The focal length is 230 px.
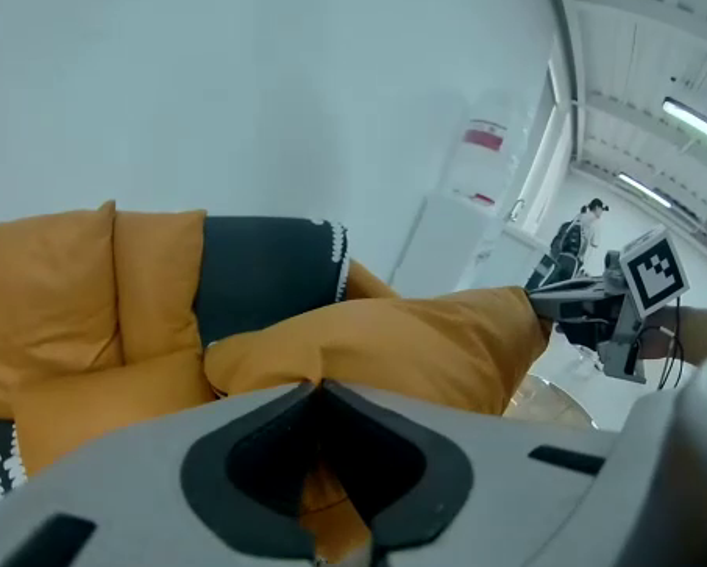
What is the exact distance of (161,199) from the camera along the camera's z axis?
1.260 feet

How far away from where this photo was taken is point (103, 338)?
0.270 meters

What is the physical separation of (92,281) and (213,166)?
1.117ft

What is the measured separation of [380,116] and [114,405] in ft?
2.981

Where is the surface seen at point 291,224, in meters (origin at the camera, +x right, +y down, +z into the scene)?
(-0.167, -0.162, 0.613)

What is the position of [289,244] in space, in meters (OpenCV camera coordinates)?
(-0.169, -0.104, 0.607)

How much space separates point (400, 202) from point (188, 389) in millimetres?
887

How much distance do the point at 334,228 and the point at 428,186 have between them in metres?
0.506

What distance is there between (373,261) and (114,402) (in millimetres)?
926

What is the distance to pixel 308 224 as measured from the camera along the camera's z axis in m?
0.651

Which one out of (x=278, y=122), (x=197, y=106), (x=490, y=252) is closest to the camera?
(x=197, y=106)

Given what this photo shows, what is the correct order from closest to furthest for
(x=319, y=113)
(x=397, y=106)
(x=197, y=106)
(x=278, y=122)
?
(x=197, y=106)
(x=278, y=122)
(x=319, y=113)
(x=397, y=106)

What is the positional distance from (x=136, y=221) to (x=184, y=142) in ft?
0.652

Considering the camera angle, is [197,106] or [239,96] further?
[239,96]

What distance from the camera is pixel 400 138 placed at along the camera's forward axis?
72.2cm

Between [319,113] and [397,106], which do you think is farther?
[397,106]

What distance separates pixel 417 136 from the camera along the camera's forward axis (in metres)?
0.764

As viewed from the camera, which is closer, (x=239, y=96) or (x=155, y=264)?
(x=155, y=264)

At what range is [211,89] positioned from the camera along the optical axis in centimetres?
33.0

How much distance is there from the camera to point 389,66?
0.539 meters

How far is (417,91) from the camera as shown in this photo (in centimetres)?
65.2

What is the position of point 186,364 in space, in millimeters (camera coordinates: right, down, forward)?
(-277, 145, 331)

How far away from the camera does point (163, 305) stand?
1.105ft
